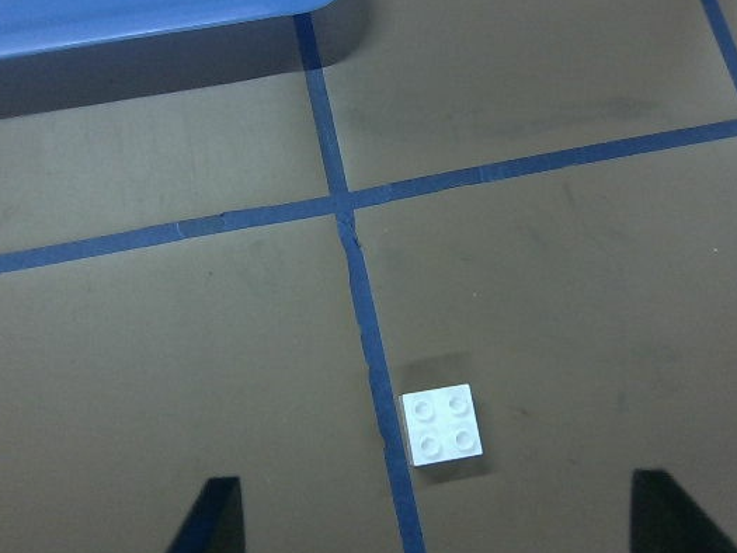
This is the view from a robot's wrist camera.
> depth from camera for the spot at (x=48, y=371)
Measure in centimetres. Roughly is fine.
32cm
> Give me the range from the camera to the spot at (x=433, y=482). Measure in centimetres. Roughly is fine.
31cm
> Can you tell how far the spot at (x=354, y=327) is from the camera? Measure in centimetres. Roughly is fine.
33cm
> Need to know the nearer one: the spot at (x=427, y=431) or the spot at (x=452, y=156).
the spot at (x=427, y=431)
